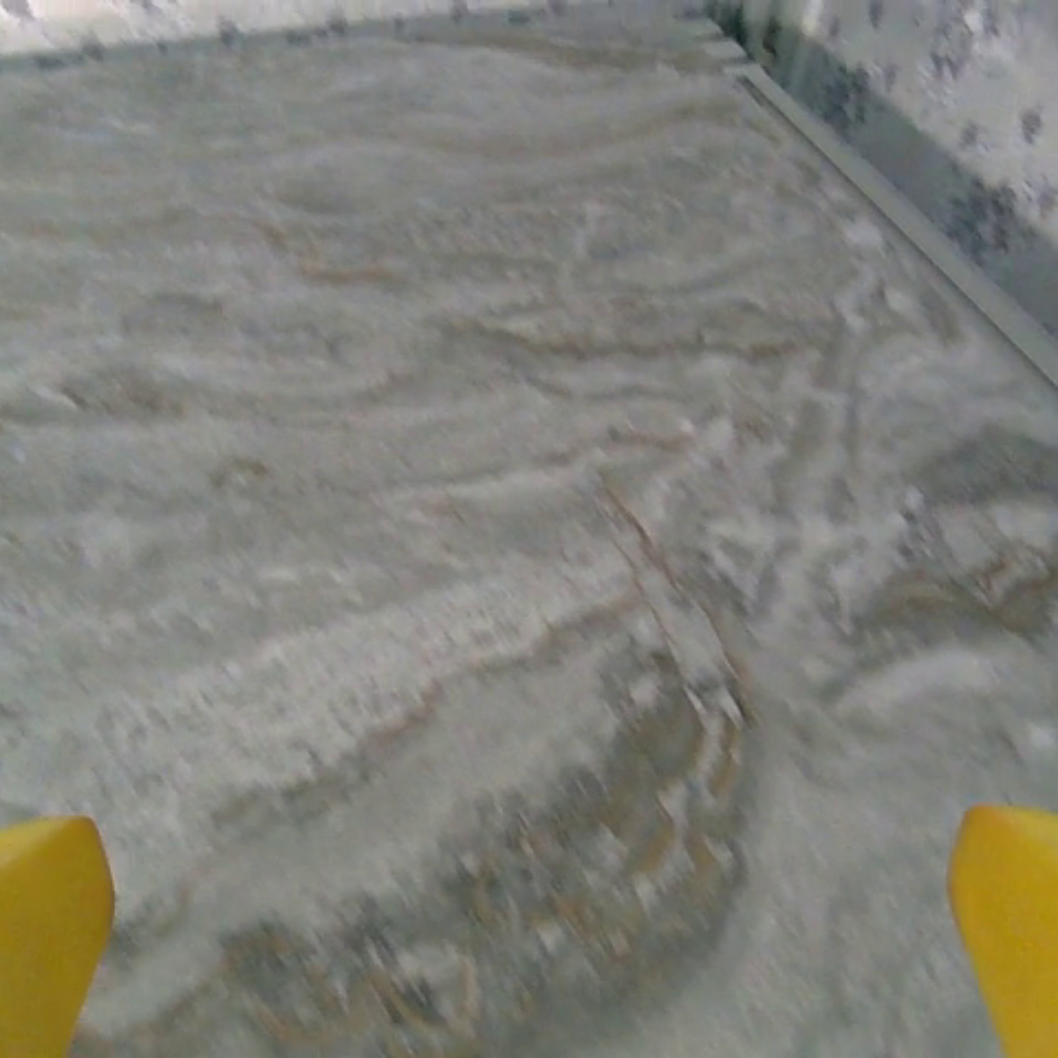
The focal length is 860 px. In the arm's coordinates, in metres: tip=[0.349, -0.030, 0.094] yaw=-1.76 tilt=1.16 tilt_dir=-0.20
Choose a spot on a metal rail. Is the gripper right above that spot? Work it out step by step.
Metal rail: at (981, 285)
Where the gripper would land: (528, 1017)
Gap right in the image ≈ 0.161 m
Gap up in the image ≈ 0.223 m
Image right, in the arm's axes = (cos(yaw), sin(yaw)) = (cos(-1.76), sin(-1.76)) = (-0.188, -0.982)
Image up, in the arm's axes = (-sin(yaw), cos(yaw)) = (0.982, -0.188)
Move = gap right × image right + gap up × image up = 0.161 × (-0.188, -0.982) + 0.223 × (0.982, -0.188) = (0.189, -0.200) m
Goal = tip + move = (0.349, -0.030) + (0.189, -0.200) = (0.538, -0.230) m
Distance to move = √(0.189² + (-0.200)²) = 0.275 m
Lined up (within 0.02 m)? 0.275 ≥ 0.02, so no
